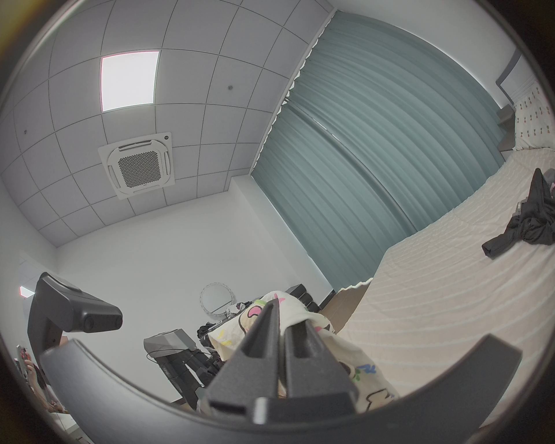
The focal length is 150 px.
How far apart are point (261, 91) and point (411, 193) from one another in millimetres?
2259

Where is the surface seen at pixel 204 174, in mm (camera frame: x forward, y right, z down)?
(2395, -1269, -835)

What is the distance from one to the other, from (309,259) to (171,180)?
2.65 metres

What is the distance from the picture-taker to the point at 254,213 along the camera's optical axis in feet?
8.75

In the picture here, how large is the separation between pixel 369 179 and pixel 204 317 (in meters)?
2.79

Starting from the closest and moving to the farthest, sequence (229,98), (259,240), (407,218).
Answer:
(407,218)
(229,98)
(259,240)

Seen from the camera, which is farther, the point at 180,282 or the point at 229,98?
the point at 180,282

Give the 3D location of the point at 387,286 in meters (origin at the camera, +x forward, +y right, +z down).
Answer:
(0.816, 0.737, 0.428)

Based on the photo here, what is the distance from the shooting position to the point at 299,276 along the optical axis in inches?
92.39

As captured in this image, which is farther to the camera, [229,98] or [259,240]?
[259,240]

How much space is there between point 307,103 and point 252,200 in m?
1.87

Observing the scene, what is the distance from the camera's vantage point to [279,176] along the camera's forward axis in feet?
8.42

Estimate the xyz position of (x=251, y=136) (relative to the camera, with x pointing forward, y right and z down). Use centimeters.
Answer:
(233.0, -43.0, -145.7)

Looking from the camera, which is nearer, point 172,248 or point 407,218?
point 407,218

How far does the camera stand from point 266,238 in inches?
103.34

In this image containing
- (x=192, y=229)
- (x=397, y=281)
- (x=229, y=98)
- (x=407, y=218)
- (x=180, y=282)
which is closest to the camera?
(x=397, y=281)

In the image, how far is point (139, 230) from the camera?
1934 mm

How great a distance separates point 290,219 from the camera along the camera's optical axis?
269.9 cm

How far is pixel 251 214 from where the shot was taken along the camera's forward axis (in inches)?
108.43

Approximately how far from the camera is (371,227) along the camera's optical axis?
166.8 centimetres

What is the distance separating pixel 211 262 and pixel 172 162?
161.9 centimetres

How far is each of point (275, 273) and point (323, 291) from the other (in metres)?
0.90

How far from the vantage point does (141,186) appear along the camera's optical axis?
167.7cm
